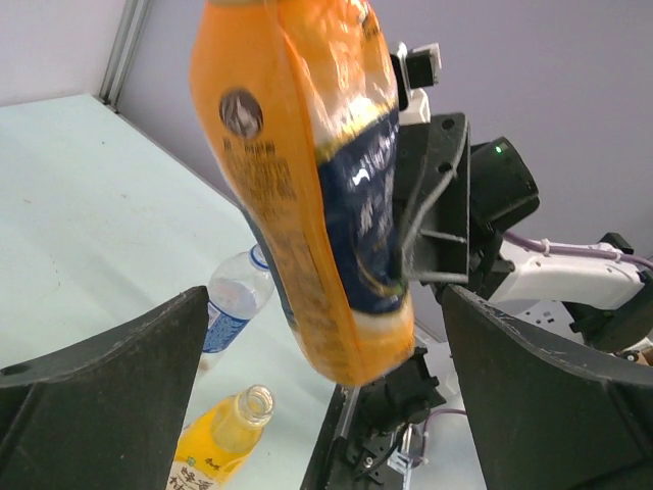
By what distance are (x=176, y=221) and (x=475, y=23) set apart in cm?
58.6

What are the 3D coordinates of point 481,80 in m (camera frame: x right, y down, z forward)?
(0.249, -0.277, 0.653)

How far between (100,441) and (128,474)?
0.017 meters

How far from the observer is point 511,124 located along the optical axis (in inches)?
26.35

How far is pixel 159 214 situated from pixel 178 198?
0.207 feet

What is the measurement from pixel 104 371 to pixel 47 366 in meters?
0.010

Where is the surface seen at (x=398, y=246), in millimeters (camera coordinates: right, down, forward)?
(30, -1, 176)

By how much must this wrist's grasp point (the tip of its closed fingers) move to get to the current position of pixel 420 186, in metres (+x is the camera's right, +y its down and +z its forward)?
(0.051, -0.051, 0.065)

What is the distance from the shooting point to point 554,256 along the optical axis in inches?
16.09

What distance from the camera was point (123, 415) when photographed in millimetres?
89

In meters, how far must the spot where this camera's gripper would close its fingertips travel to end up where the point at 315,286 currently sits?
0.008

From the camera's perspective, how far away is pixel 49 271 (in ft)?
1.644

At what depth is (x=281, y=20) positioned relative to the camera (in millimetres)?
99

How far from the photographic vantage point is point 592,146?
0.653 metres

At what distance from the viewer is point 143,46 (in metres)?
0.791

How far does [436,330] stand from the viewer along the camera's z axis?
91.0 centimetres

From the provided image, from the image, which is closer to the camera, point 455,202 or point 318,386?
point 455,202

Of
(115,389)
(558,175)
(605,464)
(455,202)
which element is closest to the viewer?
(605,464)

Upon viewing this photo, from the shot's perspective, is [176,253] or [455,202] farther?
[176,253]

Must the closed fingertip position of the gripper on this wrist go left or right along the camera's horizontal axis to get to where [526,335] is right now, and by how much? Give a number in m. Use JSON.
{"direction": "right", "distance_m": 0.050}

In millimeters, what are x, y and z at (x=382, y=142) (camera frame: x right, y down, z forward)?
(17, -35, 131)

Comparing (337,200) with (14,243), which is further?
(14,243)

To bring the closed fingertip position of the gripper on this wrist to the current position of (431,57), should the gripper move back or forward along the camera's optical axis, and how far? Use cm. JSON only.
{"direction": "forward", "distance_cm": 12.2}

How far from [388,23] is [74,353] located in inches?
27.54

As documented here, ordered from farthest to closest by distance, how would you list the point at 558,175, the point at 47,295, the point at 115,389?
the point at 558,175, the point at 47,295, the point at 115,389

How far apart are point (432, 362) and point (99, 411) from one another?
0.532 m

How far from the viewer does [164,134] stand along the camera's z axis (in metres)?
0.863
